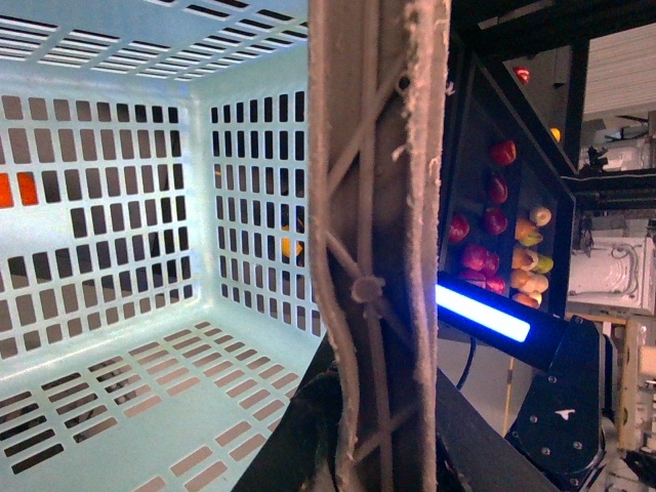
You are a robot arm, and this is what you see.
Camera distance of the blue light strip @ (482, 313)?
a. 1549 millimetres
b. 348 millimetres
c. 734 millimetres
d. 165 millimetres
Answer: b. 348 millimetres
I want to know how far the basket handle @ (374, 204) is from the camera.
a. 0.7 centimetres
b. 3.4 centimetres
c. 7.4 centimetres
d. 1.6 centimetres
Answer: c. 7.4 centimetres
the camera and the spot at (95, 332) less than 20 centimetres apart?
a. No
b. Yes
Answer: a. No
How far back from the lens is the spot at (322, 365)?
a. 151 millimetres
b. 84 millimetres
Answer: b. 84 millimetres
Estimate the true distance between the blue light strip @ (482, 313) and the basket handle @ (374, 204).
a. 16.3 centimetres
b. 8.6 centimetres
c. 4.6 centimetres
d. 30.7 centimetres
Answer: d. 30.7 centimetres
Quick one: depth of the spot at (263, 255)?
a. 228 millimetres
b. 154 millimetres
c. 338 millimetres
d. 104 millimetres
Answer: c. 338 millimetres
